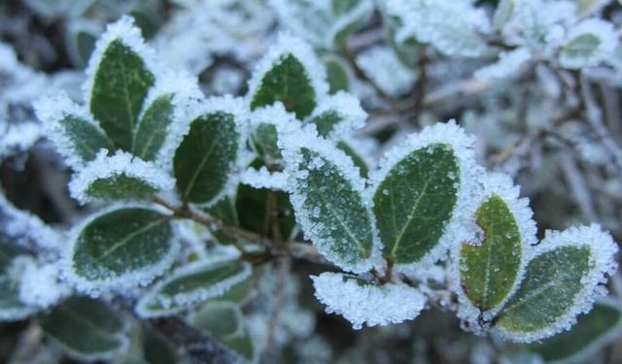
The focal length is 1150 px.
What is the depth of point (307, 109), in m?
0.28
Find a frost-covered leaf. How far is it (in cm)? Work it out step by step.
Location: (329, 201)
Edge pixels: (298, 133), (362, 271)
Size in pixels = sqrt((362 - 298)^2 + (271 - 133)^2) = 152 px
True size ≈ 3.2 cm
Distance from the camera = focal length * true size / size in pixels = 1150 * 3.2 / 152 = 24.2 cm
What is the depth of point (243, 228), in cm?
28.7
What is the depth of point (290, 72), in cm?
27.2
